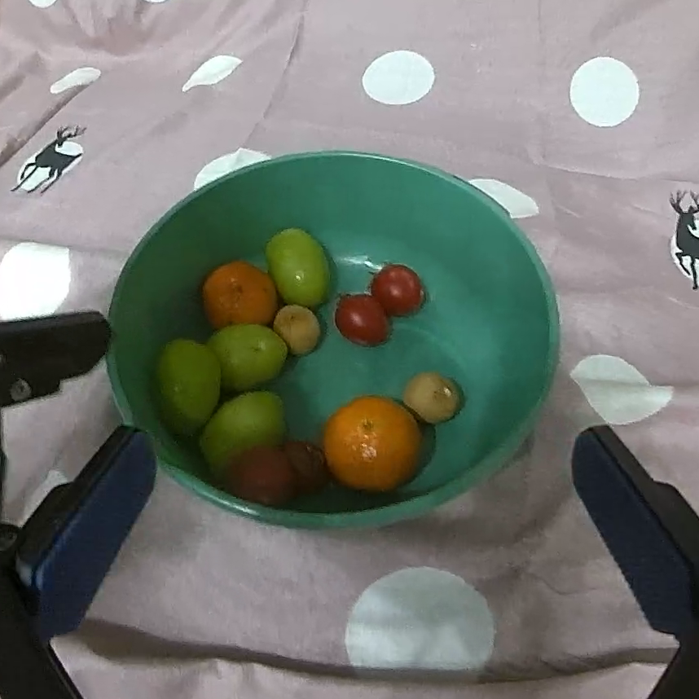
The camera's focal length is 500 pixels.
To widen the gap between the red tomato at column 396, row 283 and the green fruit at column 251, row 353 by nudging only the green fruit at column 251, row 353, which side of the green fruit at column 251, row 353 do you touch, left or right, in the camera's view?
Answer:
Right.
In image terms, which way, left or right, should the gripper shift to go from the red tomato at column 396, row 283 over to the green fruit at column 251, row 353?
Answer:
Left.
